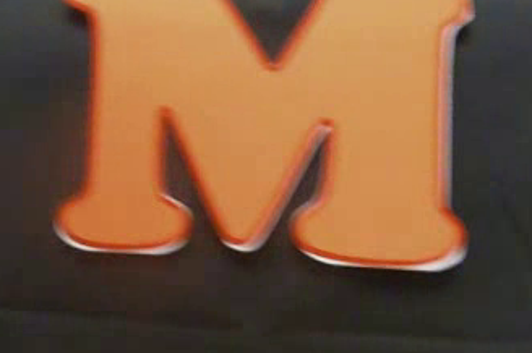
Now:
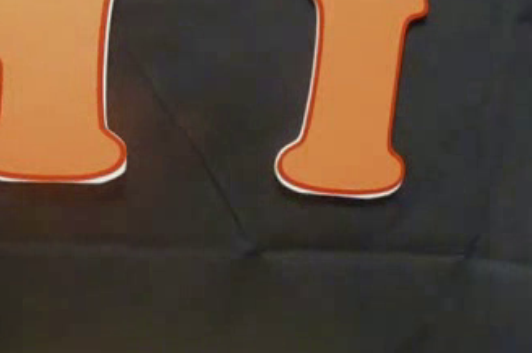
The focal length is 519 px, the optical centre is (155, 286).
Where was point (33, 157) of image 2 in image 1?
[361, 237]
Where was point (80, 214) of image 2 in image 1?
[392, 301]
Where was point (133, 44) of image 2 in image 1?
[467, 112]
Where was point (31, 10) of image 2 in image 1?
[360, 63]
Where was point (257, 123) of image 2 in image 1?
out of view
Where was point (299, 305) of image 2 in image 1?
out of view
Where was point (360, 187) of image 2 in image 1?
out of view
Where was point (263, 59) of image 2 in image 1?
out of view
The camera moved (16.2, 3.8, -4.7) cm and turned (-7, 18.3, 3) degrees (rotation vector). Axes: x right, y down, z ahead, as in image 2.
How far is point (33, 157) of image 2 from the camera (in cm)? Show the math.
Same point in image 1: (361, 237)
Lens distortion: too large to triangulate
Depth: about 50.5 cm
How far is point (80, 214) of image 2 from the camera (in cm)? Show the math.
Same point in image 1: (392, 301)
Lens distortion: too large to triangulate
Depth: about 54.4 cm
